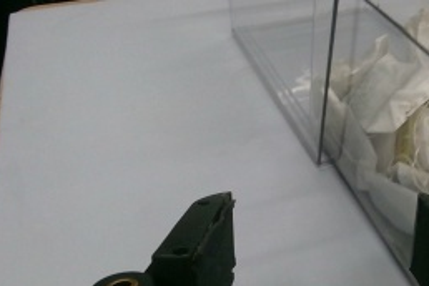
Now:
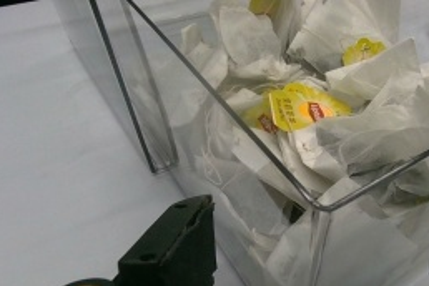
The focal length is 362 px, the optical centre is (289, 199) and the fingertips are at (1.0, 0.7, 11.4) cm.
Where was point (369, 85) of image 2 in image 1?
out of view
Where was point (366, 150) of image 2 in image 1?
out of view
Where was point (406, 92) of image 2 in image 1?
out of view
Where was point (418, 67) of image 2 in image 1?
out of view
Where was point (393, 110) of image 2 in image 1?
out of view
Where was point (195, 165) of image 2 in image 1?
[396, 171]
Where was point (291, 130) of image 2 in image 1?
out of view
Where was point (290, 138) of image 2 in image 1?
out of view
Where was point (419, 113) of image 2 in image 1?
out of view
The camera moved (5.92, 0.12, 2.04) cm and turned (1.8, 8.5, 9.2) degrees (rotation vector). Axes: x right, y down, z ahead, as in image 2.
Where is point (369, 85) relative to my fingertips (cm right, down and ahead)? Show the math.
Same point in image 1: out of view, so can't triangulate
Depth ≈ 15.6 cm
Right of the camera = (x − centre x) × depth / focal length = (369 − 289) × 15.6 / 362 = 3.4 cm
Down from the camera = (y − centre y) × depth / focal length = (85 − 199) × 15.6 / 362 = -4.9 cm
Offset = (right, down, depth) − fingertips = (3.4, -4.9, 15.6) − (1.0, 0.7, 11.4) = (2.4, -5.6, 4.2) cm
Between the fingers? no
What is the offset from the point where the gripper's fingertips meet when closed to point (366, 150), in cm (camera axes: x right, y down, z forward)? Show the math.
Same point in image 1: out of view, so can't triangulate
Depth ≈ 12.3 cm
Right of the camera = (x − centre x) × depth / focal length = (366 − 289) × 12.3 / 362 = 2.6 cm
Down from the camera = (y − centre y) × depth / focal length = (150 − 199) × 12.3 / 362 = -1.7 cm
Offset = (right, down, depth) − fingertips = (2.6, -1.7, 12.3) − (1.0, 0.7, 11.4) = (1.6, -2.4, 0.9) cm
Between the fingers? no
